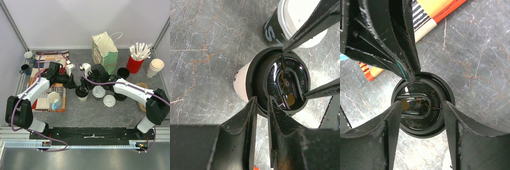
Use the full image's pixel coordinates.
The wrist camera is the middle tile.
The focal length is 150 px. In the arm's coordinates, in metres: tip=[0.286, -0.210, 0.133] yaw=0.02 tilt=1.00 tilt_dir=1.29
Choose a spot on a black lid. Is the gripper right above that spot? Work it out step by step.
Black lid: pixel (285, 84)
Going straight down, the gripper lands at: (238, 95)
Offset right in the image ~ 0.034 m
Offset up in the image ~ 0.015 m
Image right, in the arm's axes = (cos(yaw), sin(yaw)) = (cos(0.02), sin(0.02)) = (1.000, 0.020)
Image up, in the arm's axes = (-sin(yaw), cos(yaw)) = (-0.020, 1.000)
Move = offset right * image right + offset up * image up = 0.034 * (1.000, 0.020) + 0.015 * (-0.020, 1.000) = (0.034, 0.016) m
Target = tip + move = (0.286, -0.210) + (0.034, 0.016) = (0.320, -0.194) m
Length of the move = sqrt(0.034**2 + 0.016**2) = 0.038 m
Lined up (within 0.02 m)? 0.038 >= 0.02, so no
